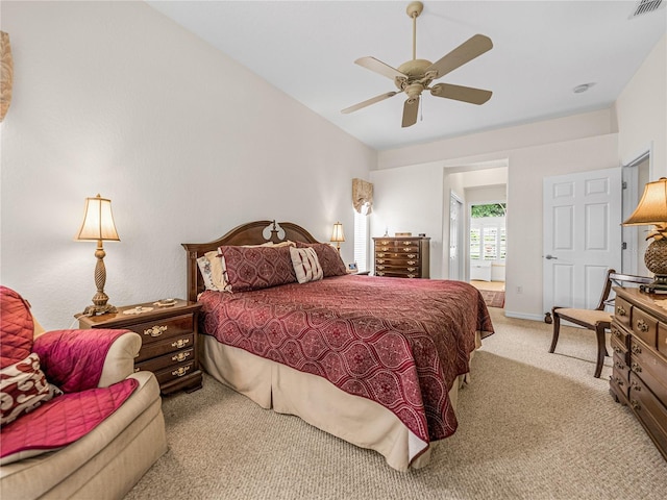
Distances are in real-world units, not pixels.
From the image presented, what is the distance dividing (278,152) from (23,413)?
3.17 metres

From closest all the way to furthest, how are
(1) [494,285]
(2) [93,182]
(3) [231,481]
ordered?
1. (3) [231,481]
2. (2) [93,182]
3. (1) [494,285]

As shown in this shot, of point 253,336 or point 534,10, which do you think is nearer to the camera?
point 253,336

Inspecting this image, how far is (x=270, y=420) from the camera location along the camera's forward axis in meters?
1.85

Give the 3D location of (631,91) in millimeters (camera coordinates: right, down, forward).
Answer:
(3474, -1856, 3326)

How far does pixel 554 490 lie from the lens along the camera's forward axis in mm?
1327

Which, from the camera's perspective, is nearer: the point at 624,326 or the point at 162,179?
the point at 624,326

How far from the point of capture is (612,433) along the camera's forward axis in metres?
1.71

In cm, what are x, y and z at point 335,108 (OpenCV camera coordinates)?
(2, -204, 411)

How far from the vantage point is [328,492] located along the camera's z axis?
1.32 meters

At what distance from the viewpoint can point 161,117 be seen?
8.09 ft

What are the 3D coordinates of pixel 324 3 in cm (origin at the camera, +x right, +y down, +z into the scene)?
(-7, -200, 231)

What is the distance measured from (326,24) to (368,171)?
129 inches

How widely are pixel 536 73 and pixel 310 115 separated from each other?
278cm

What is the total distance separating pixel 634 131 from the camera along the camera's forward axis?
3.27 m

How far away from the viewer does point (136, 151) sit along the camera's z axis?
231 cm

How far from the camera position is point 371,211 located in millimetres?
5684

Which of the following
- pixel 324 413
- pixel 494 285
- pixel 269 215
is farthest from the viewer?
pixel 494 285

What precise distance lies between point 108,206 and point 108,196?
1.00 feet

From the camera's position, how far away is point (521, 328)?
3828 mm

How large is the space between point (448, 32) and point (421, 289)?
235 centimetres

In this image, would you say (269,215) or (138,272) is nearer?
(138,272)

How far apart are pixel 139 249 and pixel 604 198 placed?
5.36 m
